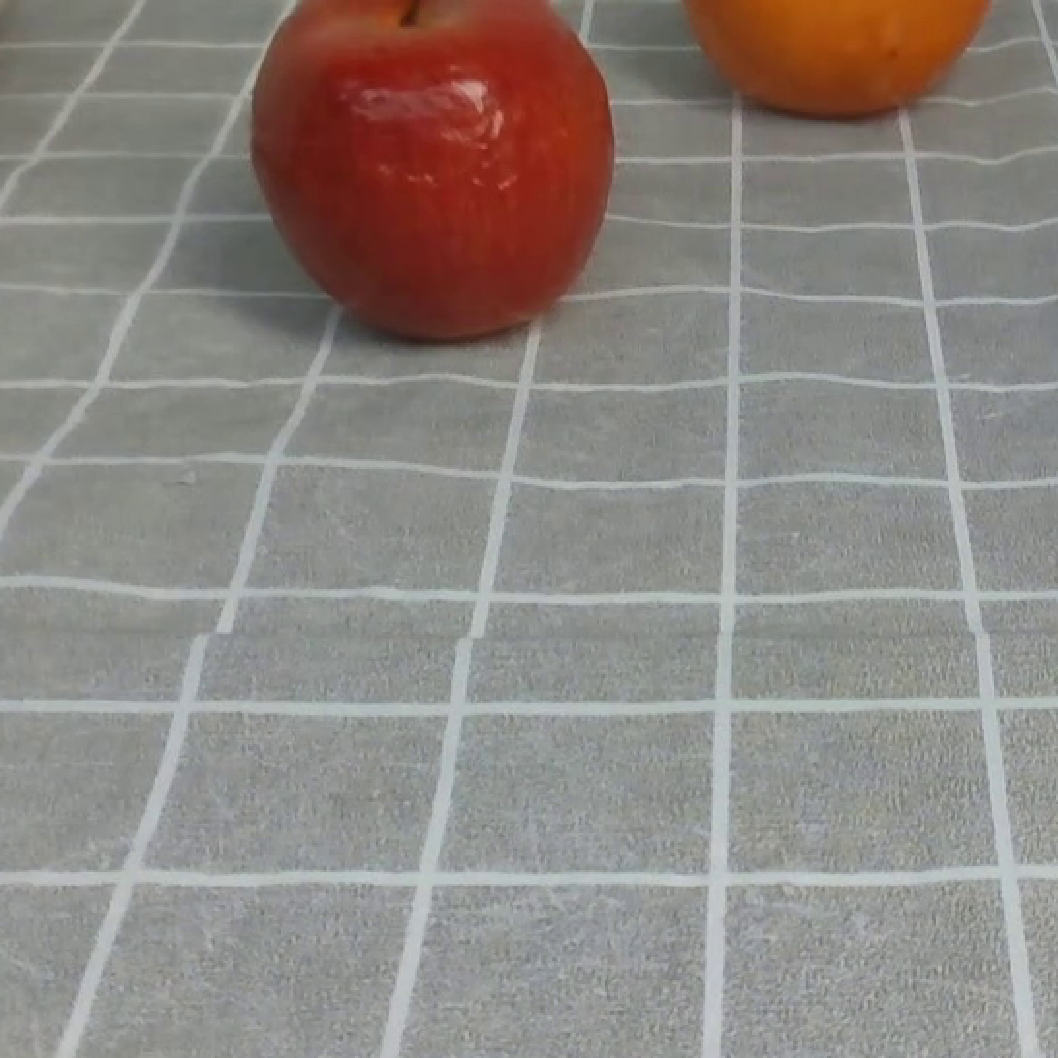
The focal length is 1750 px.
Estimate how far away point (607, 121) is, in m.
0.420
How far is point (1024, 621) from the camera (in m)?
0.353
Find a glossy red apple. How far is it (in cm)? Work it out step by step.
Location: (431, 99)
Endpoints: (254, 170), (613, 170)
Size in pixels = 613 - 254 = 359 px
Real size ~ 8.2 cm
Depth = focal length * real size / size in pixels = 1750 * 8.2 / 359 = 40.0 cm
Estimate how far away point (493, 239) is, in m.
0.403
